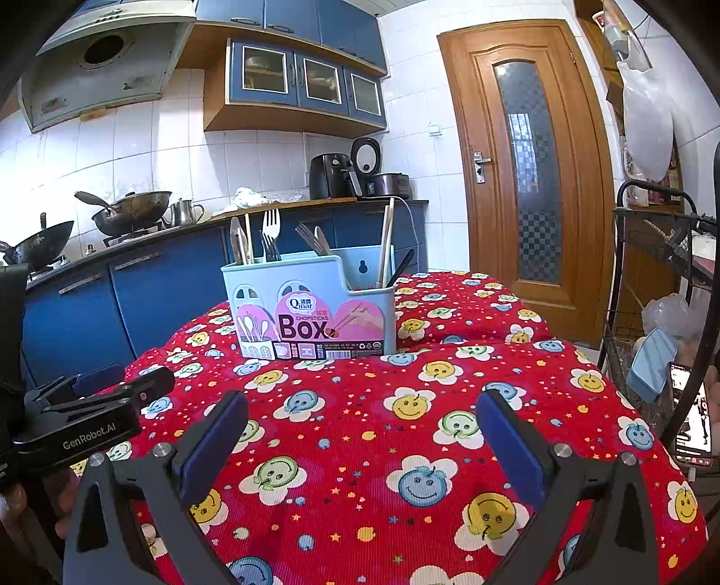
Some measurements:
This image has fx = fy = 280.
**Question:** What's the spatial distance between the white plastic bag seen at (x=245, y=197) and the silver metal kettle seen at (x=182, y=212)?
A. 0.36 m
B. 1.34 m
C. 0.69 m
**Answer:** A.

